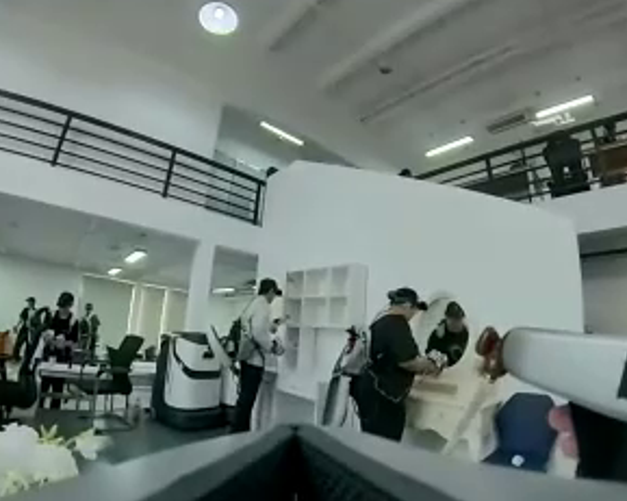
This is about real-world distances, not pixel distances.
The estimated distance from the spot at pixel 228,150 to the spot at pixel 259,42 is 2.30 meters.
Of the spot at pixel 439,397 and the spot at pixel 259,42, the lower depth value goes to the spot at pixel 439,397.
Between the spot at pixel 476,90 and the spot at pixel 437,326, the greater distance from the camera belongs to the spot at pixel 476,90.
Measured from the camera, the spot at pixel 324,37 is 5.15 meters away.
The distance from the camera to the spot at pixel 228,150 exceeds that to the spot at pixel 163,369 by 3.49 meters.
